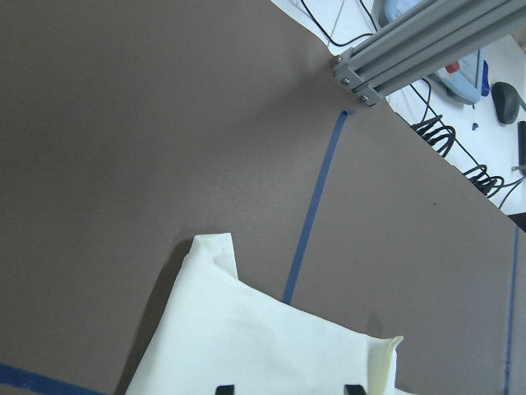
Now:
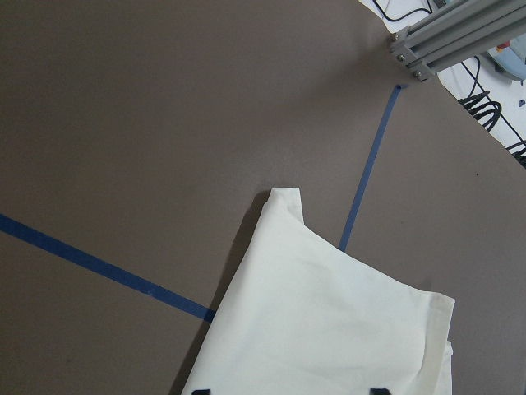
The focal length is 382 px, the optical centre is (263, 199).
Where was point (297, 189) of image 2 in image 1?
[228, 235]
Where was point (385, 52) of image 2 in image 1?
[328, 76]
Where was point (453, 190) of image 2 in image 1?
[410, 223]
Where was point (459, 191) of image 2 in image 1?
[416, 223]
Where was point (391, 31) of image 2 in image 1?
[334, 53]
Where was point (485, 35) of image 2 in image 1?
[433, 55]
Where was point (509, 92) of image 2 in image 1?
[462, 116]
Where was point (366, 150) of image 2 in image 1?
[311, 184]
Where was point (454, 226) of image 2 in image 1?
[413, 263]
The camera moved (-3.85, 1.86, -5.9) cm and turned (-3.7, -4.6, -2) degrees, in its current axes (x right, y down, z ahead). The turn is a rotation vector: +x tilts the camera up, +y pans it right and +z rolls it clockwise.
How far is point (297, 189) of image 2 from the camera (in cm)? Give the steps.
In image 1: (228, 235)
Lens distortion: small
Corrected for the turn = (228, 235) rotated by (3.7, 4.6, 2) degrees = (258, 209)
Disparity in x = 258 − 297 = -39 px
Pixels from centre = 258 − 263 = -5 px
Depth = (focal length × move right − pixels from centre × move ahead) ÷ disparity = (382 × (-3.85) − (-5) × (-5.9)) ÷ (-39) = (-1470.7 − 29.5) ÷ (-39) = -1500.2 ÷ (-39) = 38.5 cm
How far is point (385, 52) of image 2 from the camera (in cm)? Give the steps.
In image 1: (328, 76)
Lens distortion: small
Corrected for the turn = (328, 76) rotated by (3.7, 4.6, 2) degrees = (367, 49)
Disparity in x = 367 − 385 = -18 px
Pixels from centre = 367 − 263 = 104 px
Depth = (focal length × move right − pixels from centre × move ahead) ÷ disparity = (382 × (-3.85) − 104 × (-5.9)) ÷ (-18) = (-1470.7 − (-613.6)) ÷ (-18) = -857.1 ÷ (-18) = 47.6 cm
